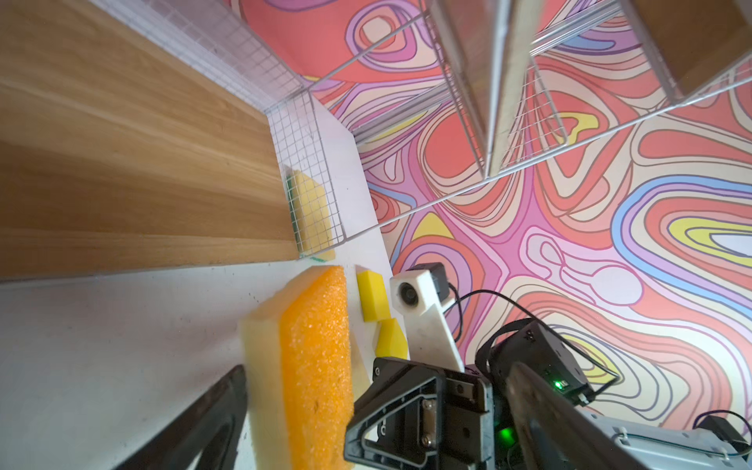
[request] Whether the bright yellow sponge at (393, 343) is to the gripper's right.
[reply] Yes
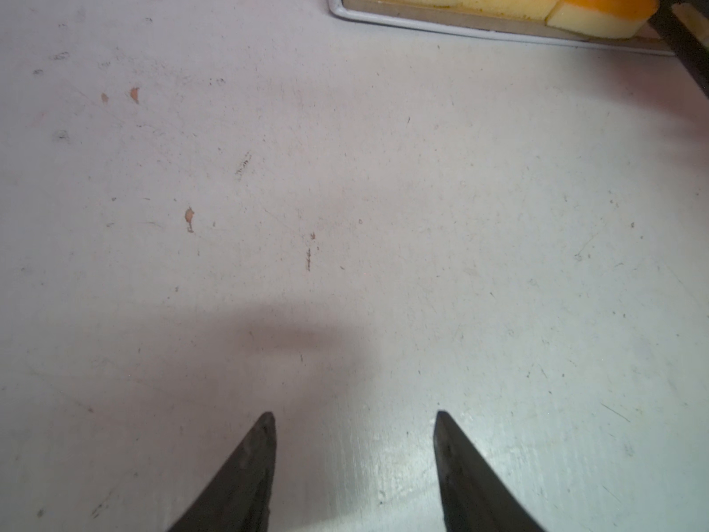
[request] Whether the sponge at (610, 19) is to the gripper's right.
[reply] Yes
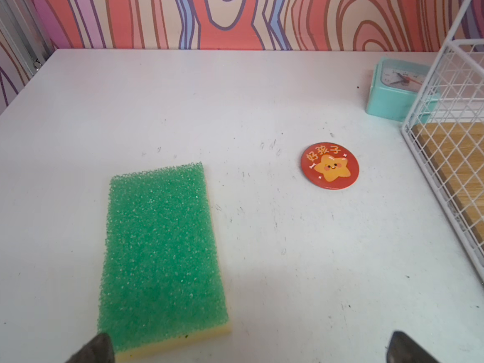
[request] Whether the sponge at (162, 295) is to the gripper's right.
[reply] No
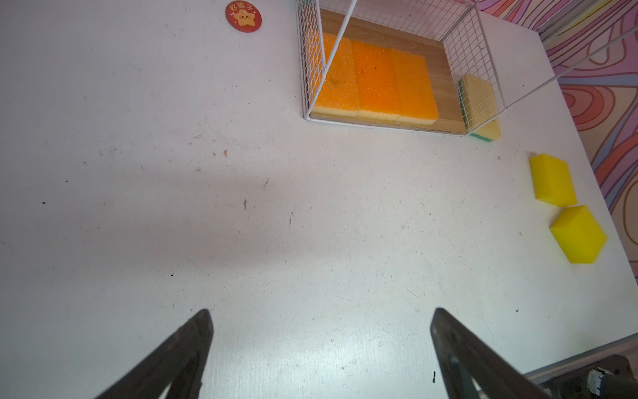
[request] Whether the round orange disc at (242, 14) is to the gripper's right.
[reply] No
